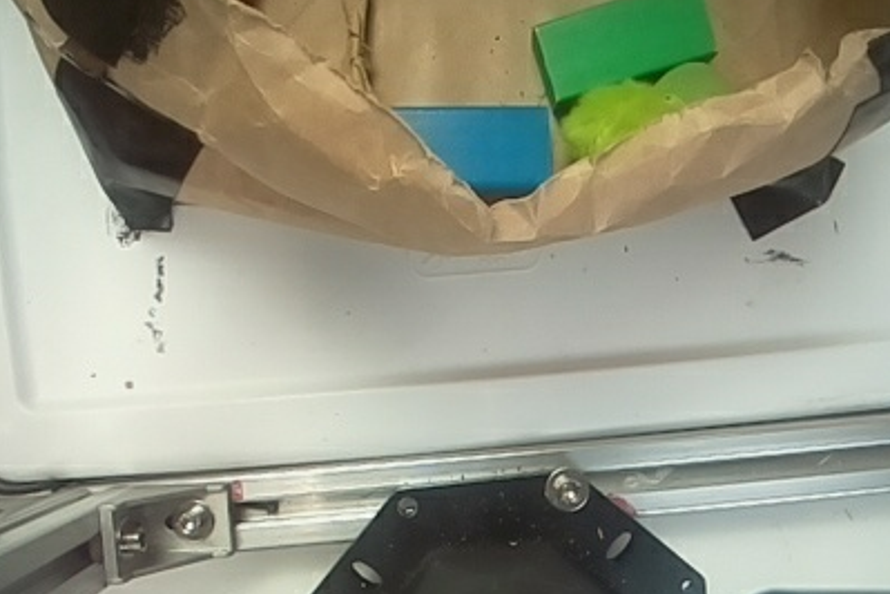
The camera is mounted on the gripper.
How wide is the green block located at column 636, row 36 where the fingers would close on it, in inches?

Probably around 1.1 in.

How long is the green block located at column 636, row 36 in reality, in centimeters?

Around 6.4 cm, longest side.

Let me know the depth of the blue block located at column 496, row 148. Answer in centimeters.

26.9 cm or so.

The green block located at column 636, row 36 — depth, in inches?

10.4 in from the camera.

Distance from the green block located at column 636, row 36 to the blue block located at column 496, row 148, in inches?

Around 2.6 in.

